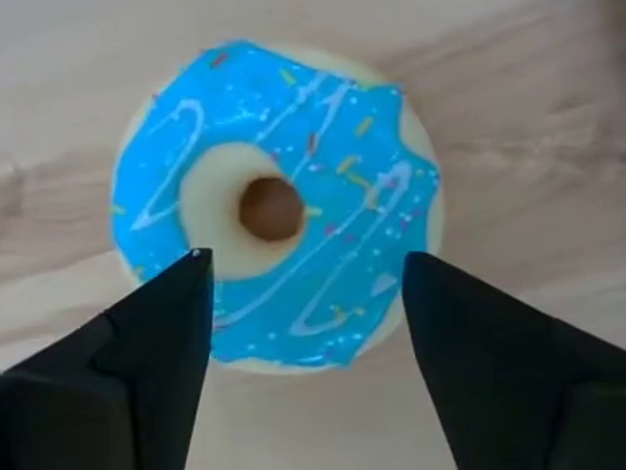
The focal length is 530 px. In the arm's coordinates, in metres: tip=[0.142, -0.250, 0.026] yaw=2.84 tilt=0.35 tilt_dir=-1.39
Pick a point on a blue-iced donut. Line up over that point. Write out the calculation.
Blue-iced donut: pixel (277, 205)
Spot straight below the gripper: (318, 259)
Gap right in the picture: about -0.011 m
Gap up in the picture: about 0.011 m
Picture right, in the arm's axes = (cos(yaw), sin(yaw)) = (cos(2.84), sin(2.84)) = (-0.955, 0.297)
Picture up, in the arm's axes = (-sin(yaw), cos(yaw)) = (-0.297, -0.955)
Move = gap right * picture right + gap up * picture up = -0.011 * (-0.955, 0.297) + 0.011 * (-0.297, -0.955) = (0.007, -0.014) m
Target = tip + move = (0.142, -0.250) + (0.007, -0.014) = (0.149, -0.264) m
Distance to move = sqrt(0.007^2 + (-0.014)^2) = 0.016 m
Lined up already (within 0.02 m)? 0.016 < 0.02, so yes
